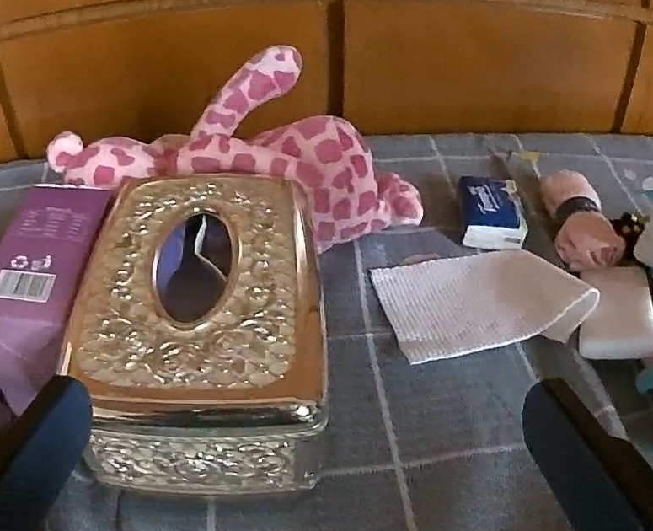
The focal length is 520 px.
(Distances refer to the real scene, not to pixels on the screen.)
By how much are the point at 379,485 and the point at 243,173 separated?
204 mm

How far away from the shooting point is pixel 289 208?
0.942ft

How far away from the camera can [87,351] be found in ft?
0.674

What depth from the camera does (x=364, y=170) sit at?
338 mm

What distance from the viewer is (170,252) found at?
253 millimetres

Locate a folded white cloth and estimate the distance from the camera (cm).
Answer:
[472,306], 37.0 cm

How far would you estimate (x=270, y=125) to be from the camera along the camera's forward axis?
0.560m

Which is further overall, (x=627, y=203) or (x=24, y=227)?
(x=627, y=203)

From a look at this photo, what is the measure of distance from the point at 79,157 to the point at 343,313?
0.721 feet

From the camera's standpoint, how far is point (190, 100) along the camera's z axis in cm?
53.0

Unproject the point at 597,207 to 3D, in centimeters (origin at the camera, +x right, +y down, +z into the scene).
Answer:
(23.8, -4.7, 40.7)

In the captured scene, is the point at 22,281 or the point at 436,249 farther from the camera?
the point at 436,249

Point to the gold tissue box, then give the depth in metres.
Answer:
(198, 306), 0.230 metres

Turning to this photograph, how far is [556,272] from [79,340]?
0.325 metres

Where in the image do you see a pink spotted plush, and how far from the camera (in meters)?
[278, 163], 0.315 meters

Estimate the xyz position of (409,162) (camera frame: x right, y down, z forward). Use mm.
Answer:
(83, -103, 509)

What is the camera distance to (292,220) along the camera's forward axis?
278 millimetres

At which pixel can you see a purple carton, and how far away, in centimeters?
[42,264], 25.3 centimeters

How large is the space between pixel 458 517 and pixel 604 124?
1.825 ft

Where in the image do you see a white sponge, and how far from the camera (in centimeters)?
[615,314], 32.6 centimeters

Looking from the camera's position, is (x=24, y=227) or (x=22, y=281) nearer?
(x=22, y=281)

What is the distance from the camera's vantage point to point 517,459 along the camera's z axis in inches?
10.95

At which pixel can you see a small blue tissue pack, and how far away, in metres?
(493,213), 0.414 metres
